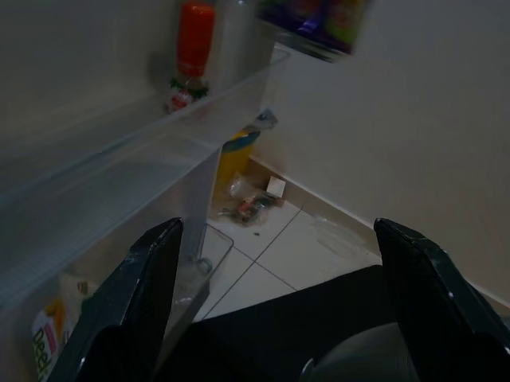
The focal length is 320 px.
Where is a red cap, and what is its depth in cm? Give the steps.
Pixel: (197, 16)
Opposite edges: (179, 37), (210, 41)
Apparent size = √((210 - 179)² + (41 - 37)²) = 31 px
Real size ≈ 2.7 cm
Distance from the camera = focal length × real size / apparent size = 320 × 2.7 / 31 = 27.9 cm
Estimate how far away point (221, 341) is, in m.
0.83
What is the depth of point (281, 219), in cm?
119.7
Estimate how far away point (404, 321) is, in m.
0.09
